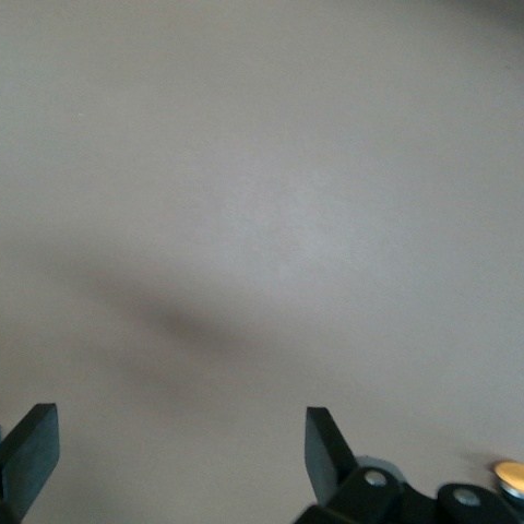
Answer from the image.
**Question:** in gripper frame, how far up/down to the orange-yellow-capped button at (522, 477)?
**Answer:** 162 mm down

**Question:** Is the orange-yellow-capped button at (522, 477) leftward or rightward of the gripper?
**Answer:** Right!

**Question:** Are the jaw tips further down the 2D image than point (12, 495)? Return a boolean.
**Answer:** False

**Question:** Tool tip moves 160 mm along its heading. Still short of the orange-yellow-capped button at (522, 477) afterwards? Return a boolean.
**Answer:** true

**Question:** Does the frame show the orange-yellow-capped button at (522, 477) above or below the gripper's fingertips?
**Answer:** Below

